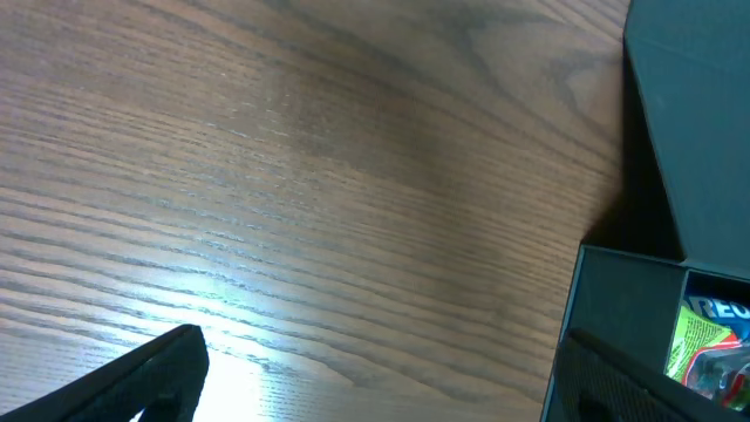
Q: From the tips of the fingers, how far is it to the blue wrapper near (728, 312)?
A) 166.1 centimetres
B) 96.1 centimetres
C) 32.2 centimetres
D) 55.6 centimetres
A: C) 32.2 centimetres
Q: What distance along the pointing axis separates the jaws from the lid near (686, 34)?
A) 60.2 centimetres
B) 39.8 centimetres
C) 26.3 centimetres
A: C) 26.3 centimetres
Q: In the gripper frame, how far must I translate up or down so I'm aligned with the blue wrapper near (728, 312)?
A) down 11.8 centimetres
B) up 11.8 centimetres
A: A) down 11.8 centimetres
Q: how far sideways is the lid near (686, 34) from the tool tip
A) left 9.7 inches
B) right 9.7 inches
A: B) right 9.7 inches
